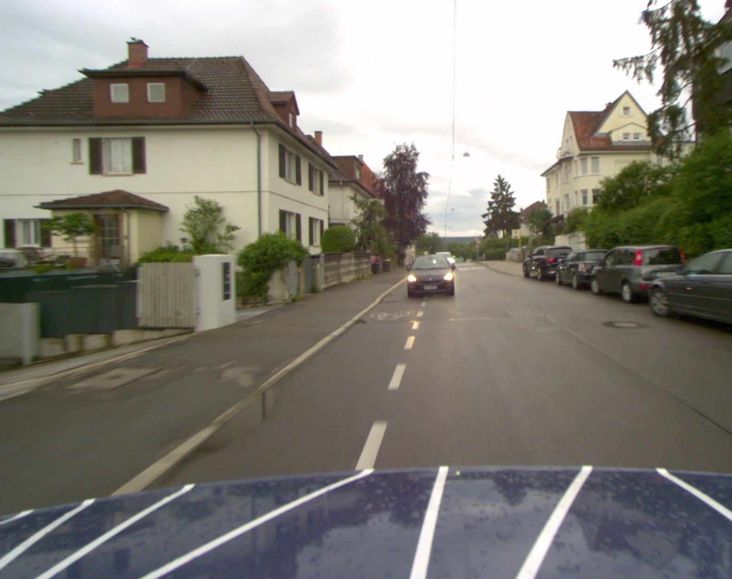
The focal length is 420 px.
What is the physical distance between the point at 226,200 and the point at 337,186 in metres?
16.5

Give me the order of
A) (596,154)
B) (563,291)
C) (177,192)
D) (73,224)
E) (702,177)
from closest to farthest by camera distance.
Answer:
(702,177)
(563,291)
(73,224)
(177,192)
(596,154)

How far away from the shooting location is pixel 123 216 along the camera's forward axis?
1906 cm

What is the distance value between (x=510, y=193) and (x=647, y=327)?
65208mm

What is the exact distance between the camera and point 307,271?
51.1ft

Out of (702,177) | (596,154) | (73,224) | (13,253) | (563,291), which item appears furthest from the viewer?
(596,154)

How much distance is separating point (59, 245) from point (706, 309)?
22.3 meters

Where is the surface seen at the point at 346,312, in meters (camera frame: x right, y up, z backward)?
(-0.41, -0.61, -12.36)

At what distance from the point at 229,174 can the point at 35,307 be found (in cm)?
1012

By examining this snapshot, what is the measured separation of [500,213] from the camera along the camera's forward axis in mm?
69805

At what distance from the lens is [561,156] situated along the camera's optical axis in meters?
39.9

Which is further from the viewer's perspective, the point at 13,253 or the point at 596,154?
the point at 596,154

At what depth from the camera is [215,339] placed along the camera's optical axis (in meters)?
9.48

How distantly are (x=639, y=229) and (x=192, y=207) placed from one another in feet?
62.7

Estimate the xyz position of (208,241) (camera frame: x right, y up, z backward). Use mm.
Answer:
(-6583, 2192, -20120)

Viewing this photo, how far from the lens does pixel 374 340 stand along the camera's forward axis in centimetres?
856

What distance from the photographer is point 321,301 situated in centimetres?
1435

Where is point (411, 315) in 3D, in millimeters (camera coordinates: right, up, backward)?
(1343, -681, -11412)

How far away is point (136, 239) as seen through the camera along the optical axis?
62.6ft

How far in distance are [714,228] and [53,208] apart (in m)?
24.2

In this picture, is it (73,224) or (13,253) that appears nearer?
(73,224)

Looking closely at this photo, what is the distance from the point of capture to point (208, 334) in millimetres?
10751

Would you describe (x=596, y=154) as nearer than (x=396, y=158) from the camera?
Yes
